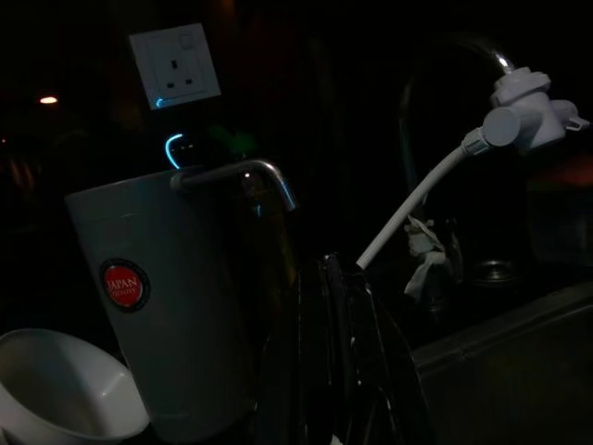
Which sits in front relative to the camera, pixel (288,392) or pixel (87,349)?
pixel (288,392)
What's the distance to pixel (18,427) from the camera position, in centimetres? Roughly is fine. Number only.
28
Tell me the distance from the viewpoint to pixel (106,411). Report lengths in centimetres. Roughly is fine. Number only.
38
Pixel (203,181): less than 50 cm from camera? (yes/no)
yes
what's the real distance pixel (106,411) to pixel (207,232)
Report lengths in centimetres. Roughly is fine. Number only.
22
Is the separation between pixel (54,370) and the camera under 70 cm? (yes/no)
yes
